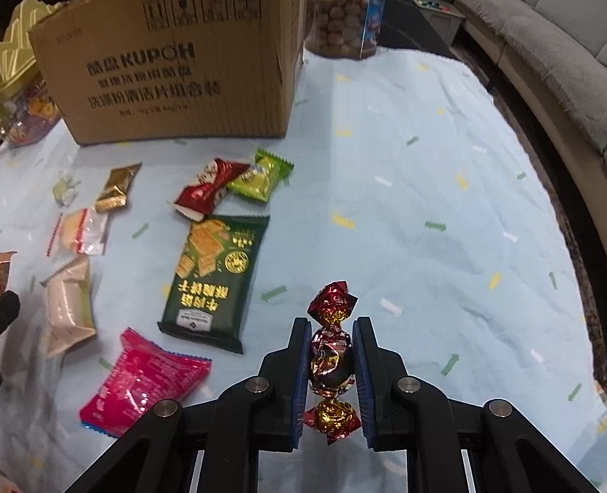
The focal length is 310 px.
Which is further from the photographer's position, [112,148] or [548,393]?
[112,148]

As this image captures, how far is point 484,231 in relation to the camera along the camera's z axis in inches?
7.76

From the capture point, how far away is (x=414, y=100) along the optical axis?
0.918 ft

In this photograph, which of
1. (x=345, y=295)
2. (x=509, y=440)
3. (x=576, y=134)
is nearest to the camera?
(x=509, y=440)

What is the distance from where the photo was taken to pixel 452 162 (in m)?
0.233

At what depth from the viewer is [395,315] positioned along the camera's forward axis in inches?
6.67

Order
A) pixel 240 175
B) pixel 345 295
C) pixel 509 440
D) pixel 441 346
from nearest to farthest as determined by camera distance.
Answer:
pixel 509 440
pixel 345 295
pixel 441 346
pixel 240 175

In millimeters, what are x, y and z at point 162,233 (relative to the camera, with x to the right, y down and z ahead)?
(-99, -9, 199)

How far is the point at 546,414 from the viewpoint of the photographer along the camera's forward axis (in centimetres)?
12.8

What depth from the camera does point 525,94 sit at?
30.44 inches

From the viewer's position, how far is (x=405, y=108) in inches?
10.71

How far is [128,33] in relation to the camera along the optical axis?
0.151 meters

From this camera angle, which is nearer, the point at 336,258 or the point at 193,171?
the point at 336,258

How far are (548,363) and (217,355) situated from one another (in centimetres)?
21.3

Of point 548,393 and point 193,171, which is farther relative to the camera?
point 193,171

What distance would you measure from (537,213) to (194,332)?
0.274 metres

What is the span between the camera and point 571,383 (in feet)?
0.442

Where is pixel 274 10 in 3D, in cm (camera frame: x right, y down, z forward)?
(-2.2, -14.3, 14.5)

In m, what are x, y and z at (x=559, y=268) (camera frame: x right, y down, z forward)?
(0.202, 0.018, 0.179)

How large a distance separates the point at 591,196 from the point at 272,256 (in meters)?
0.855

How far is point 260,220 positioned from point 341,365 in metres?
0.120

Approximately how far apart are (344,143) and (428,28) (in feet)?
1.403

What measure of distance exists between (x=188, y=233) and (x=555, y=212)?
1.005 metres
